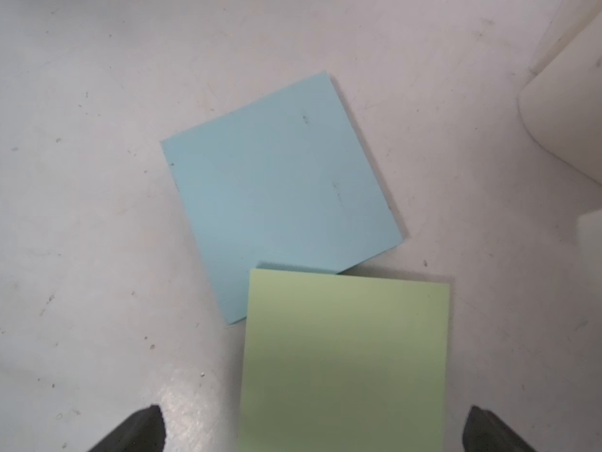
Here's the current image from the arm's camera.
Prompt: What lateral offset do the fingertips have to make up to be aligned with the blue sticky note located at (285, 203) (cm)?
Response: Left by 1.2 centimetres

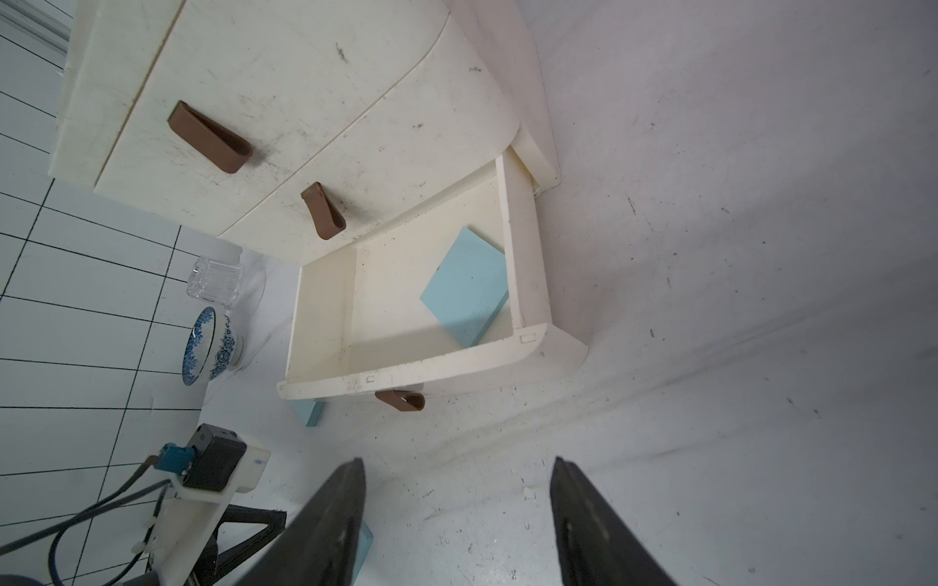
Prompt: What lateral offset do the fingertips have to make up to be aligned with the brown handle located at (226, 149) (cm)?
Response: Left by 13.1 centimetres

